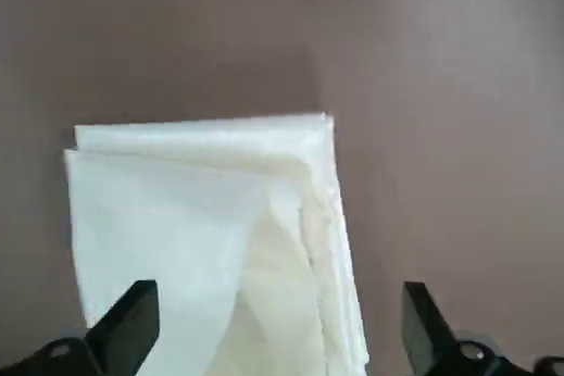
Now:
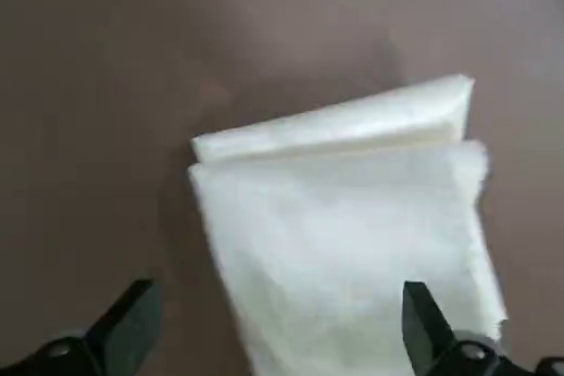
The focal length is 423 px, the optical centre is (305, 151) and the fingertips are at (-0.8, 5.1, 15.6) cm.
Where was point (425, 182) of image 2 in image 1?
[239, 207]
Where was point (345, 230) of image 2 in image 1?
[168, 237]
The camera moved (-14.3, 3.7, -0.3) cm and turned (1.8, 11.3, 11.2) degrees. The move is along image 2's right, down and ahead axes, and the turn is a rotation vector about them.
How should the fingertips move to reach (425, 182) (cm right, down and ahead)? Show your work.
Same point in image 1: (239, 207)
Lens distortion: small
Without the rotation = (239, 207) rotated by (-1.8, -11.3, -11.2) degrees = (164, 245)
Disparity in x = 164 − 425 = -261 px
Pixels from centre = 164 − 305 = -141 px
Depth = (focal length × move right − pixels from centre × move ahead) ÷ disparity = (423 × (-14.3) − (-141) × (-0.3)) ÷ (-261) = (-6048.9 − 42.3) ÷ (-261) = -6091.2 ÷ (-261) = 23.3 cm
Right of the camera = (x − centre x) × depth ÷ focal length = (425 − 305) × 23.3 ÷ 423 = 6.6 cm
Down from the camera = (y − centre y) × depth ÷ focal length = (182 − 151) × 23.3 ÷ 423 = 1.7 cm
From the fingertips = (right, down, depth) − fingertips = (6.6, 1.7, 23.3) − (-0.8, 5.1, 15.6) = (7.4, -3.4, 7.7) cm
Is that point where the fingertips would close? no
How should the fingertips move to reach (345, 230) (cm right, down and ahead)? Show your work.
Same point in image 1: (168, 237)
Lens distortion: small
Without the rotation = (168, 237) rotated by (-1.8, -11.3, -11.2) degrees = (91, 295)
Disparity in x = 91 − 345 = -254 px
Pixels from centre = 91 − 305 = -214 px
Depth = (focal length × move right − pixels from centre × move ahead) ÷ disparity = (423 × (-14.3) − (-214) × (-0.3)) ÷ (-254) = (-6048.9 − 64.2) ÷ (-254) = -6113.1 ÷ (-254) = 24.1 cm
Right of the camera = (x − centre x) × depth ÷ focal length = (345 − 305) × 24.1 ÷ 423 = 2.3 cm
Down from the camera = (y − centre y) × depth ÷ focal length = (230 − 151) × 24.1 ÷ 423 = 4.5 cm
From the fingertips = (right, down, depth) − fingertips = (2.3, 4.5, 24.1) − (-0.8, 5.1, 15.6) = (3.1, -0.6, 8.5) cm
Is that point where the fingertips would close? no
